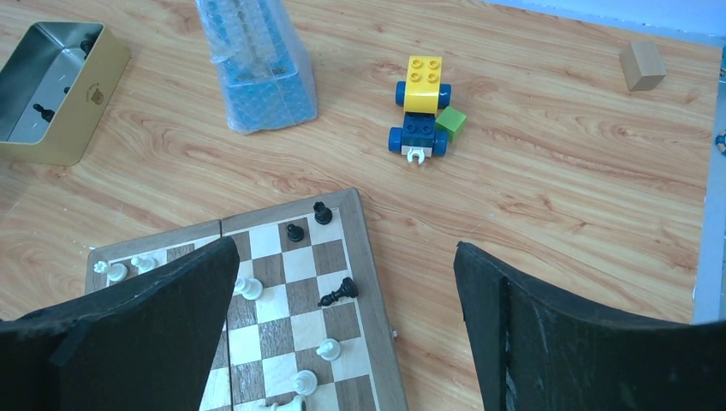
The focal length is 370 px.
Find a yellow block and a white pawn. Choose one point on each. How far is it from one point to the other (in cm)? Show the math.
Yellow block: at (425, 64), depth ≈ 35.3 cm
White pawn: at (329, 350), depth ≈ 29.6 cm
Difference in the image plane ≈ 26.7 cm
Depth difference = 35.3 - 29.6 = 5.7 cm
Distance = √(difference in the image plane² + depth difference²) = √(26.7² + 5.7²) = 27.3 cm
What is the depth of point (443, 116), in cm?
39.8
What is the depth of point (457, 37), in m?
0.474
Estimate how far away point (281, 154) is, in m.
0.430
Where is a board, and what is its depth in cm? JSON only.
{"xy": [278, 325], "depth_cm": 32.9}
